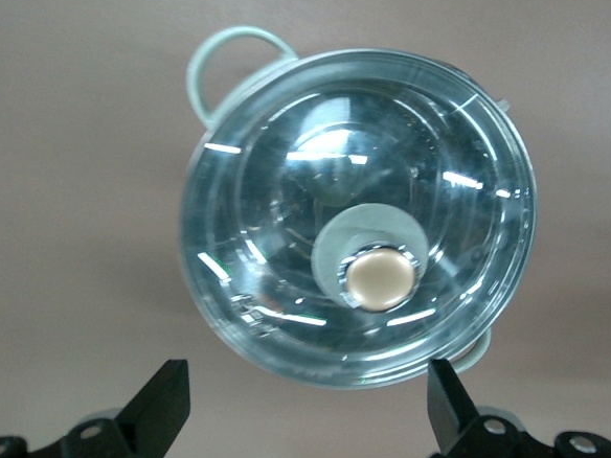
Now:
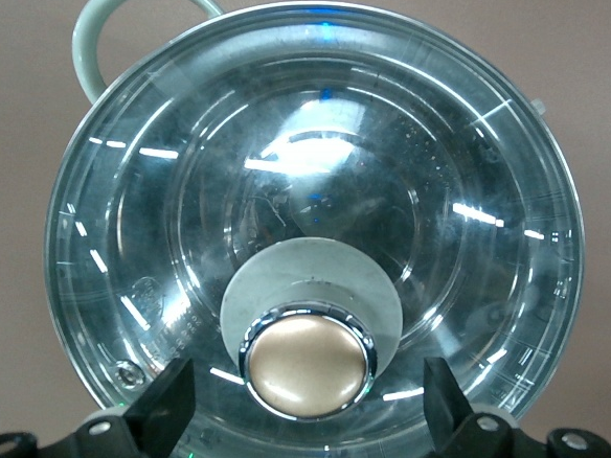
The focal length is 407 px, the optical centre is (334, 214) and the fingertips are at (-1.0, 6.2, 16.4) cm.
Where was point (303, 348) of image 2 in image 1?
[380, 268]
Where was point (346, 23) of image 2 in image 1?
[366, 59]
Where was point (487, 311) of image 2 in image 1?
[471, 252]
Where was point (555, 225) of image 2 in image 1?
[517, 185]
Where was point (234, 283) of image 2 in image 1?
[324, 236]
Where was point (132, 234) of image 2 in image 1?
[220, 212]
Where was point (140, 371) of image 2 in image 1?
[256, 300]
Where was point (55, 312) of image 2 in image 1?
[187, 266]
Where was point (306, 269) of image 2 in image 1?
[369, 223]
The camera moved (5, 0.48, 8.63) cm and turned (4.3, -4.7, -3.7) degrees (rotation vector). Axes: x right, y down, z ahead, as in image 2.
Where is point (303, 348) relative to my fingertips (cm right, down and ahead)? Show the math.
Match in image 1: (380, 268)
Lens distortion: small
With the camera's turn undone = (380, 268) rotated by (-4.3, 4.7, 3.7) degrees = (410, 304)
Parallax in x = 410 - 303 = 107 px
Pixels from centre = 410 - 334 = 76 px
Depth = (focal length * move right - pixels from centre * move ahead) / parallax = (407 * 5 - 76 * 8.63) / 107 = (2035 - 655.88) / 107 = 1379.12 / 107 = 12.9 cm
Right of the camera = (x - centre x) * depth / focal length = (303 - 334) * 12.9 / 407 = -1.0 cm
Down from the camera = (y - centre y) * depth / focal length = (348 - 214) * 12.9 / 407 = 4.2 cm
From the fingertips = (right, down, depth) - fingertips = (-1.0, 4.2, 12.9) - (-1.0, 6.2, 16.4) = (0.0, -2.0, -3.5) cm
Between the fingers? no
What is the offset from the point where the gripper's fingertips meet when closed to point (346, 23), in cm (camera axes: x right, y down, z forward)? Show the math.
Match in image 1: (366, 59)
Lens distortion: small
With the camera's turn undone = (366, 59) rotated by (-4.3, 4.7, 3.7) degrees = (408, 95)
Parallax in y = 95 - 23 = 72 px
Pixels from centre = 95 - 214 = -119 px
Depth = (focal length * move down - pixels from centre * move ahead) / parallax = (407 * 0.48 - (-119) * 8.63) / 72 = (195.36 - (-1026.97)) / 72 = 1222.33 / 72 = 17.0 cm
Right of the camera = (x - centre x) * depth / focal length = (346 - 334) * 17.0 / 407 = 0.5 cm
Down from the camera = (y - centre y) * depth / focal length = (23 - 214) * 17.0 / 407 = -8.0 cm
From the fingertips = (right, down, depth) - fingertips = (0.5, -8.0, 17.0) - (-1.0, 6.2, 16.4) = (1.5, -14.2, 0.6) cm
Between the fingers? no
